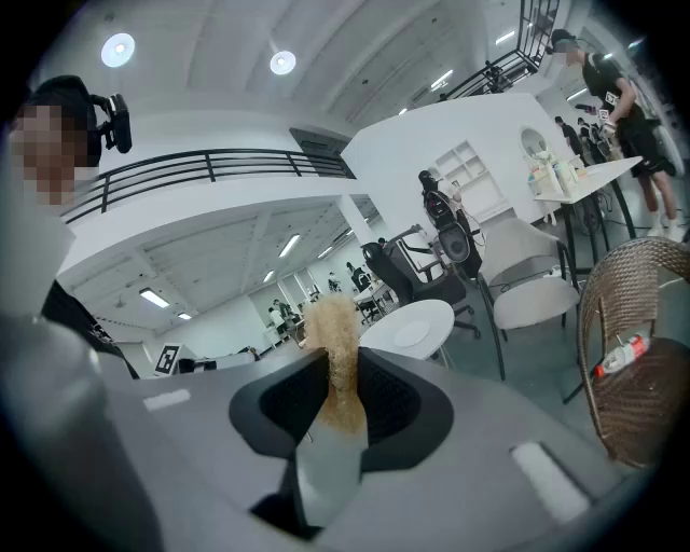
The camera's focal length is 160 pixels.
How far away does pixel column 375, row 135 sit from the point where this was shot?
2.81 metres

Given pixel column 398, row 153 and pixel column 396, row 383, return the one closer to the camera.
pixel column 396, row 383

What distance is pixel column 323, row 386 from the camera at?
0.10 metres

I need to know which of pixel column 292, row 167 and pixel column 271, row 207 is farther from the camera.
pixel column 292, row 167

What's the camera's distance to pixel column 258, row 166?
2.22 metres

